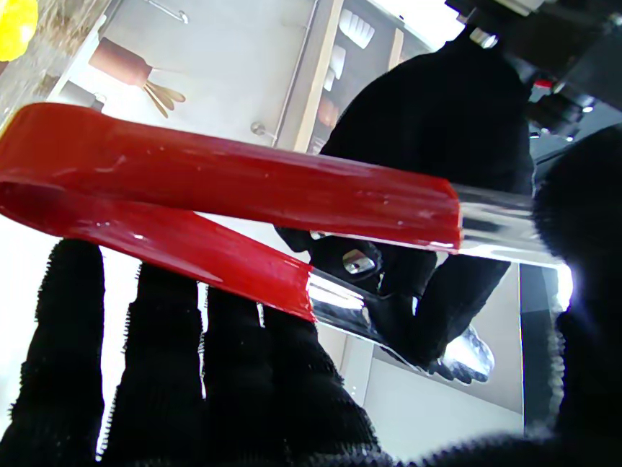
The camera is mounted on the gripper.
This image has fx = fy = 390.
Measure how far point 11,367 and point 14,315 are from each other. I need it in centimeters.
The direct distance between point 11,367 and point 14,315 works out to 7.0cm.
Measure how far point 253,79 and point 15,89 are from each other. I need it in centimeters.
The direct distance between point 253,79 and point 15,89 works out to 56.5cm.
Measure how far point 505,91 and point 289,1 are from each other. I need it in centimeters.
The direct distance between point 505,91 and point 289,1 works out to 101.7cm.
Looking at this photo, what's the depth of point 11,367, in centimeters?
The distance between the lens and point 11,367 is 47.9cm.
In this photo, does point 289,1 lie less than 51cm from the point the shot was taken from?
No.
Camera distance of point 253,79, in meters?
The z-distance from the camera to point 253,79 is 0.877m.
